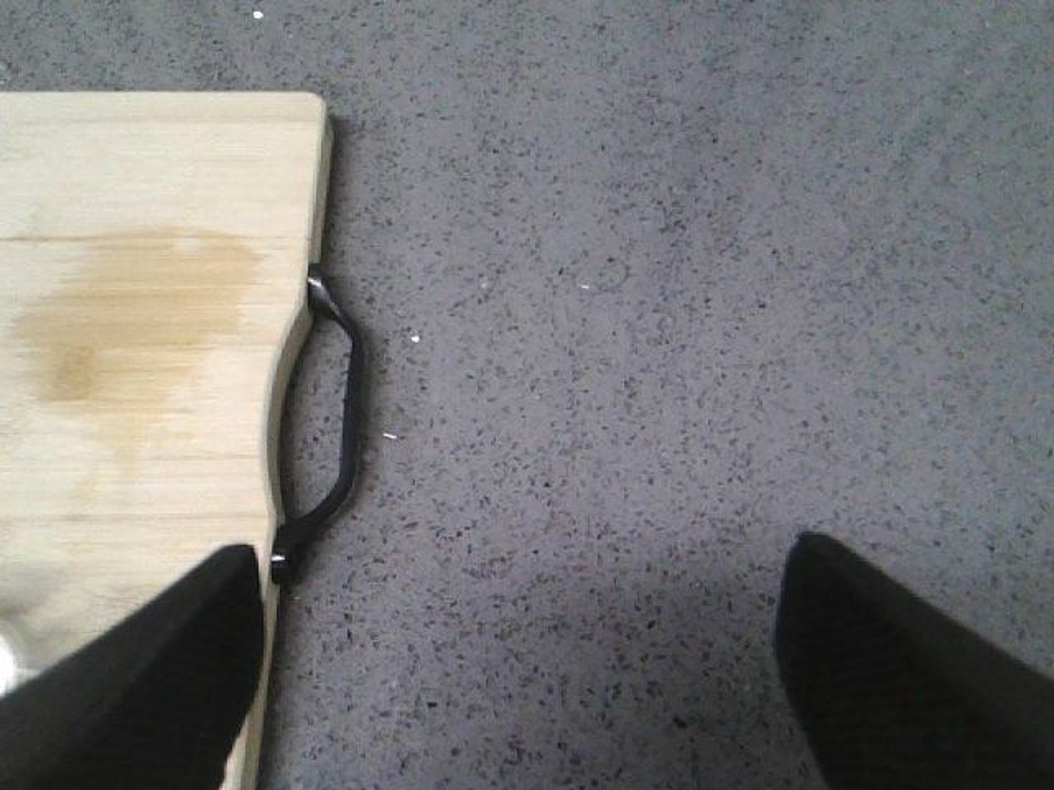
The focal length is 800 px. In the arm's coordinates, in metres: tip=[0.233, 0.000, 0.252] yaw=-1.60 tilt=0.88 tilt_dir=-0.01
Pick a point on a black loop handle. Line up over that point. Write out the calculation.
Black loop handle: at (298, 530)
Going straight down, the gripper lands at: (548, 718)
Offset right in the picture ≈ -0.075 m
Offset up in the picture ≈ 0.054 m
Picture right, in the arm's axes = (cos(yaw), sin(yaw)) = (cos(-1.60), sin(-1.60)) = (-0.029, -1.000)
Picture up, in the arm's axes = (-sin(yaw), cos(yaw)) = (1.000, -0.029)
Move = offset right * picture right + offset up * picture up = -0.075 * (-0.029, -1.000) + 0.054 * (1.000, -0.029) = (0.056, 0.073) m
New position = tip + move = (0.233, 0.000) + (0.056, 0.073) = (0.289, 0.073) m
Length of the move = sqrt(0.056^2 + 0.073^2) = 0.092 m
Already lined up (within 0.02 m)? 0.092 >= 0.02, so no
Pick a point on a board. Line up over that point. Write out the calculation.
Board: at (162, 213)
Going straight down, the gripper lands at: (548, 718)
Offset right in the picture ≈ -0.134 m
Offset up in the picture ≈ 0.172 m
Picture right, in the arm's axes = (cos(yaw), sin(yaw)) = (cos(-1.60), sin(-1.60)) = (-0.029, -1.000)
Picture up, in the arm's axes = (-sin(yaw), cos(yaw)) = (1.000, -0.029)
Move = offset right * picture right + offset up * picture up = -0.134 * (-0.029, -1.000) + 0.172 * (1.000, -0.029) = (0.176, 0.129) m
New position = tip + move = (0.233, 0.000) + (0.176, 0.129) = (0.409, 0.129) m
Length of the move = sqrt(0.176^2 + 0.129^2) = 0.218 m
Already lined up (within 0.02 m)? 0.218 >= 0.02, so no
